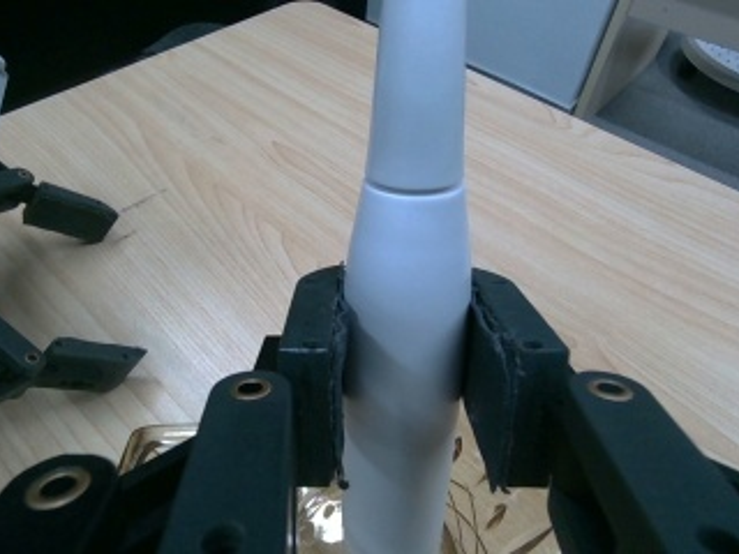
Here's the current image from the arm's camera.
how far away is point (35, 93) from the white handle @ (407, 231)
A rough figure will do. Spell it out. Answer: one thousand five hundred thirty-seven millimetres
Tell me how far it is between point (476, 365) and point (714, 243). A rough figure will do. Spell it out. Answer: two hundred eighty-five millimetres
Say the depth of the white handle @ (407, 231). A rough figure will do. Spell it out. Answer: eighty-two millimetres
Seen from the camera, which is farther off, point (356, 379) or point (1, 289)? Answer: point (1, 289)
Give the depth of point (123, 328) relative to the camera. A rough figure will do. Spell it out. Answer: two hundred forty-four millimetres
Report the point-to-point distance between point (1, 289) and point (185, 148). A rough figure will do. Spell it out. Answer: one hundred forty millimetres
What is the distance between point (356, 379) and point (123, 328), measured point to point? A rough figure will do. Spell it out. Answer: one hundred ninety-two millimetres
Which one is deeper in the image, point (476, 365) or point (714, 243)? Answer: point (714, 243)
